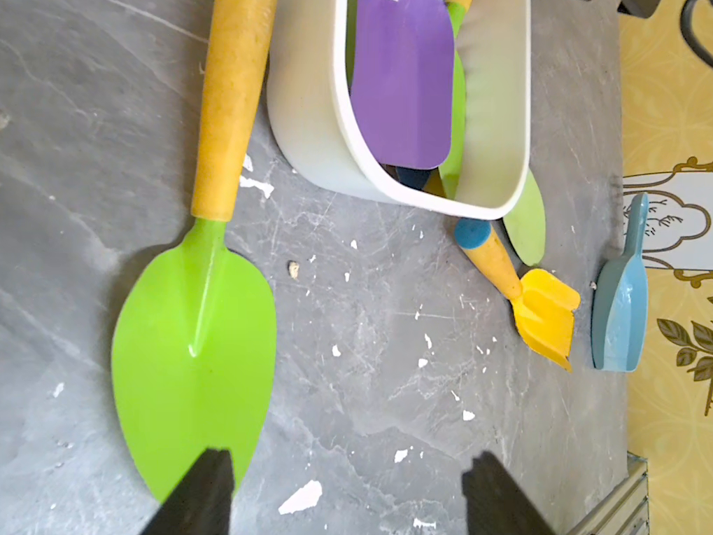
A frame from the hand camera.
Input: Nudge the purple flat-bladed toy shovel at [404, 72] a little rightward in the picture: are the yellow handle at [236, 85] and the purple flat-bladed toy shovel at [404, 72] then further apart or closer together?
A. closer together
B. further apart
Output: B. further apart
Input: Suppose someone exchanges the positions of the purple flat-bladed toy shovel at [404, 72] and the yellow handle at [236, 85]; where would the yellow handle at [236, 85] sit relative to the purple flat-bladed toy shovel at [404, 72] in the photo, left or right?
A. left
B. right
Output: B. right
